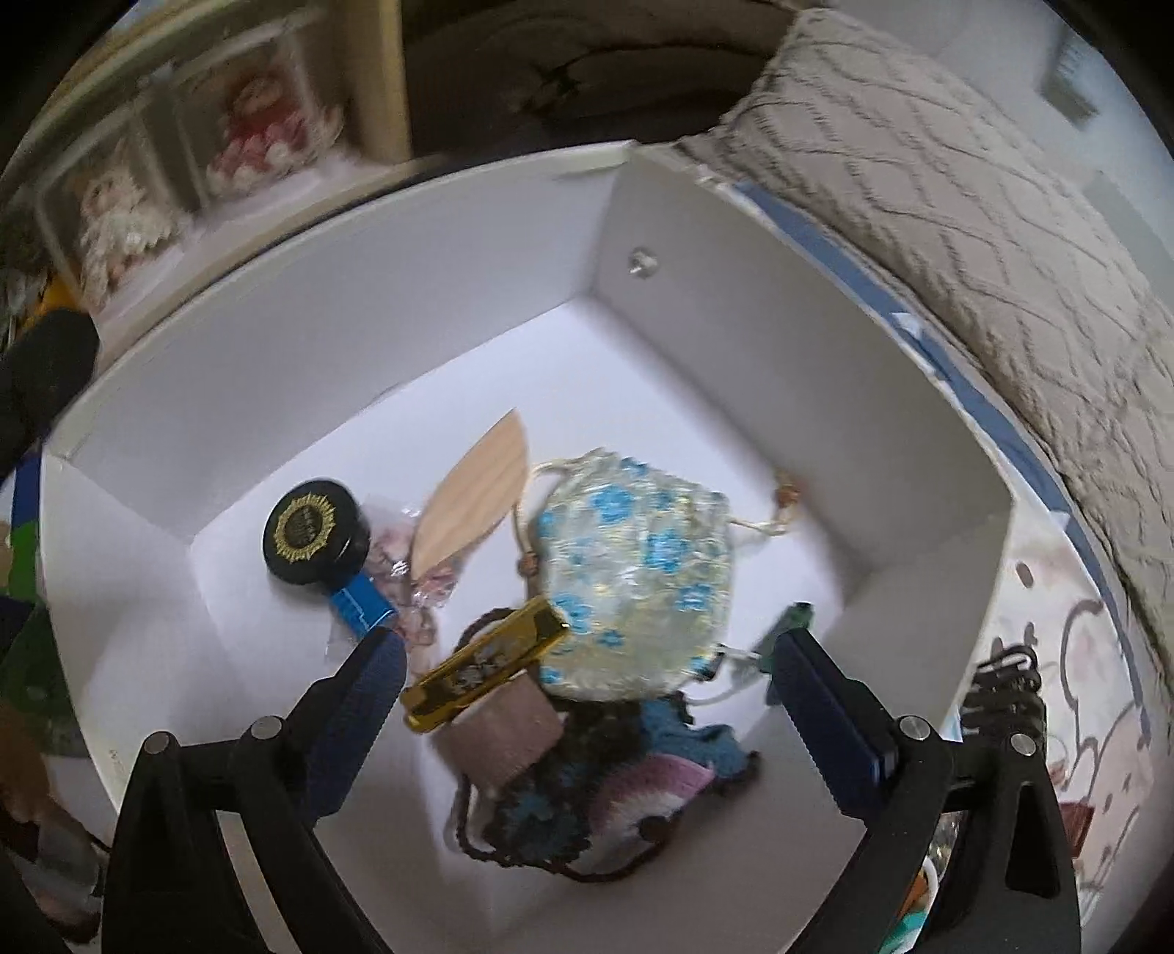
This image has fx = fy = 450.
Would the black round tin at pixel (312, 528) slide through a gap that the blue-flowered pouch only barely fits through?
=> Yes.
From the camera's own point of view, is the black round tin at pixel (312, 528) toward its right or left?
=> Left.
